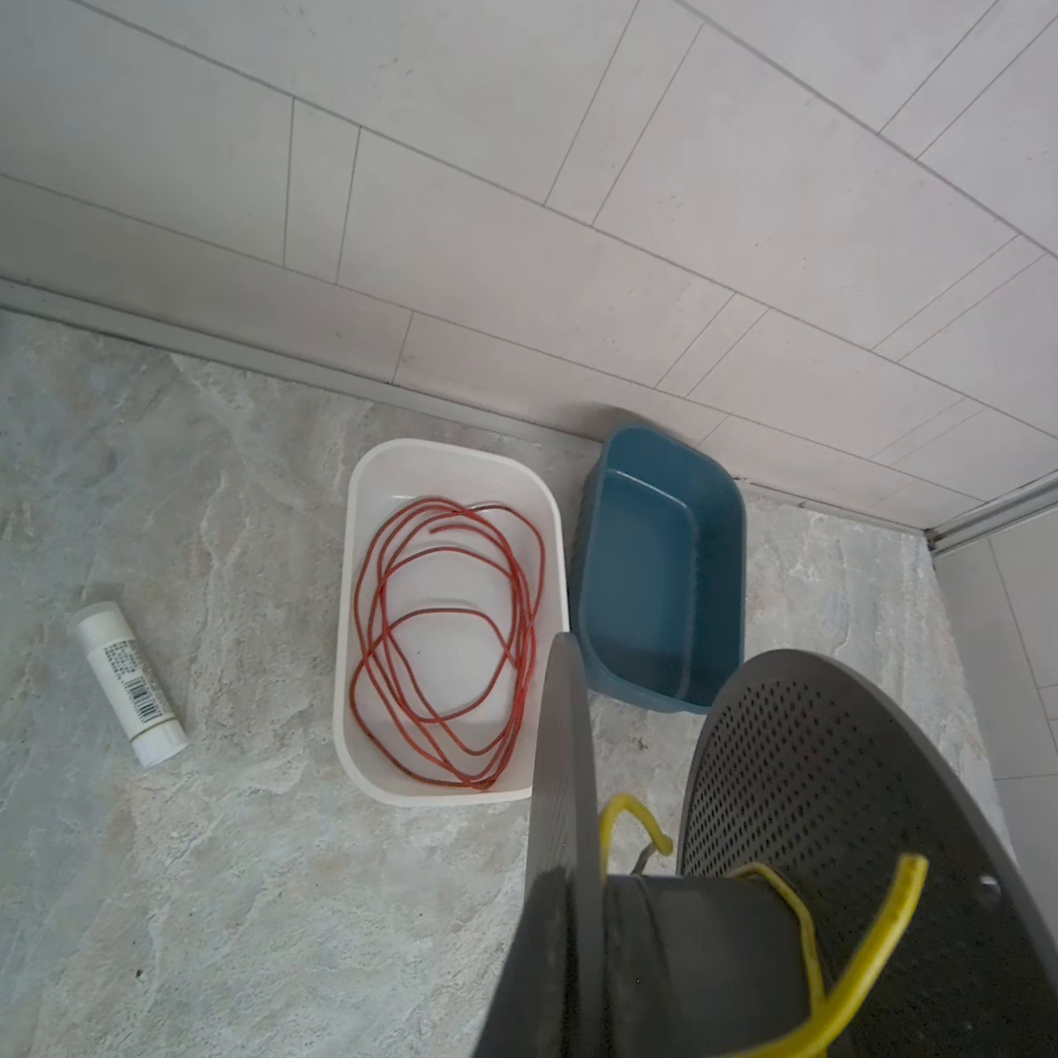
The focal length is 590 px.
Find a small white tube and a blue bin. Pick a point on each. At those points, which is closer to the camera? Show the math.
Small white tube: at (101, 629), depth ≈ 35.3 cm
Blue bin: at (660, 534), depth ≈ 61.0 cm
Depths: 35.3 < 61.0
Answer: small white tube
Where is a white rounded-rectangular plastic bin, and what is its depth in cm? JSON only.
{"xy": [407, 468], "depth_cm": 46.3}
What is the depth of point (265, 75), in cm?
33.3
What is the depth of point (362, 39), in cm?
32.0
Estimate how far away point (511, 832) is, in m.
0.443
